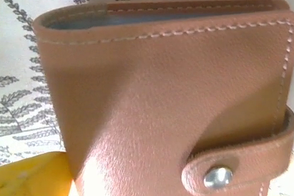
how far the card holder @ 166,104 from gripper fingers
Distance is 1.1 in.
